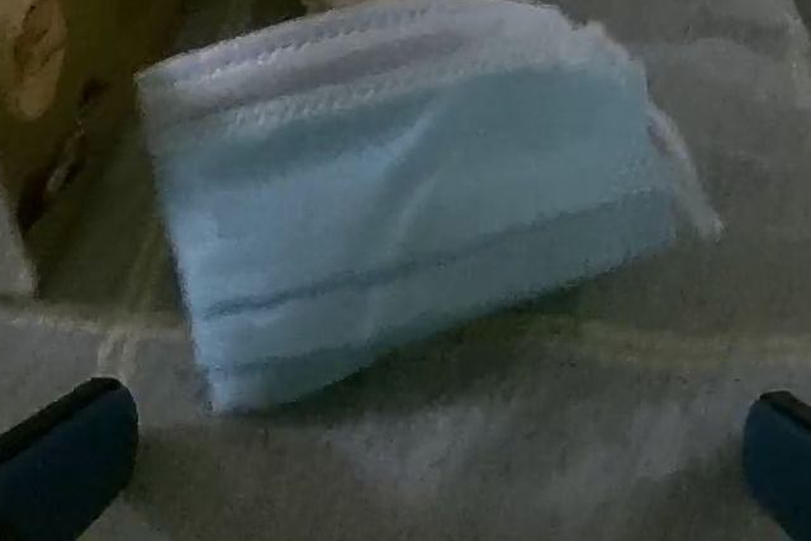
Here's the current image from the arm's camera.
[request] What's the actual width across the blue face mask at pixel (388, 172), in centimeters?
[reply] 5.2 centimeters
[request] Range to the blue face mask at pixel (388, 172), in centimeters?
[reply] 14.4 centimeters
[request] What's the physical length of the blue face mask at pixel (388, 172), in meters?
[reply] 0.084 meters
